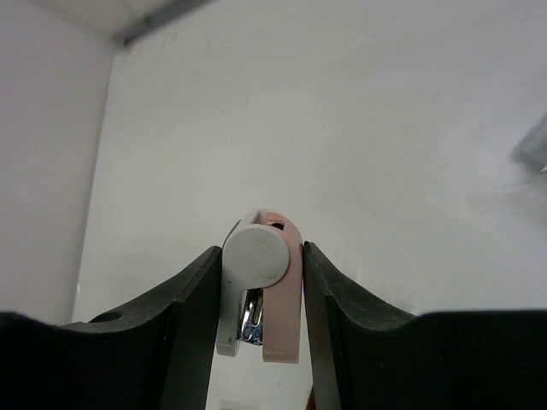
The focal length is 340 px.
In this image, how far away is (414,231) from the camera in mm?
274

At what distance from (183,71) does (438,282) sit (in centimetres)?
45.8

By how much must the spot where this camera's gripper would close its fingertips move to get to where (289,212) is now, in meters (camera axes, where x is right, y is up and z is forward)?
(0.020, 0.014, 0.201)

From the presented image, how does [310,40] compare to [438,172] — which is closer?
[438,172]

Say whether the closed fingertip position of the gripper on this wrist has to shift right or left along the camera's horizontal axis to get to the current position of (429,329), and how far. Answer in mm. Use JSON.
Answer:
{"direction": "right", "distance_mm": 20}

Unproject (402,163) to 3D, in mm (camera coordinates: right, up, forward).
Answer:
(109, 38, 290)

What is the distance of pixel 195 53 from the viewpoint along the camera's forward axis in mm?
507

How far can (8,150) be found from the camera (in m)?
0.55

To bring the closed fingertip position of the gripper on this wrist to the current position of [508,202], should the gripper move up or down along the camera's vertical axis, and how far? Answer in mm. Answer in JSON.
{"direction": "up", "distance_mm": 23}

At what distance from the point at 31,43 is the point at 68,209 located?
29.0 centimetres

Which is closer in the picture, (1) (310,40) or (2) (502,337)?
(2) (502,337)

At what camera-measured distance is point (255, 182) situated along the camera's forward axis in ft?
1.26

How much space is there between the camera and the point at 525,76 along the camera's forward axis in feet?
0.81

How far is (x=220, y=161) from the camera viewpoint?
0.43 m

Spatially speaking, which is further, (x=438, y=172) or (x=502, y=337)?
(x=438, y=172)

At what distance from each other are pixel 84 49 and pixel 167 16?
18.7cm

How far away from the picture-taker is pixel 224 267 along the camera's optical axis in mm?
128

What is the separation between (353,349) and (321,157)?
299 millimetres

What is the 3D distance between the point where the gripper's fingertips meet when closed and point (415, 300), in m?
0.17

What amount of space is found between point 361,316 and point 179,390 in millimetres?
45

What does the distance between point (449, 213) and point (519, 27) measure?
0.494 feet

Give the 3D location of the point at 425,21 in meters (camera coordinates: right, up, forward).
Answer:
(0.135, 0.167, 0.300)

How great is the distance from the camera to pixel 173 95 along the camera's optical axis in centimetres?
52.2

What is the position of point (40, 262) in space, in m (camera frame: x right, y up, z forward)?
(-0.408, -0.096, 0.581)

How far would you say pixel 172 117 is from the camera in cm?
51.3

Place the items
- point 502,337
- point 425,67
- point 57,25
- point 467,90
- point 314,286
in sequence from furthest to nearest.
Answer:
point 57,25 → point 425,67 → point 467,90 → point 314,286 → point 502,337

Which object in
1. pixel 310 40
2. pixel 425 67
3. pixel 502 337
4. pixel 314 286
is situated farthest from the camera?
pixel 310 40
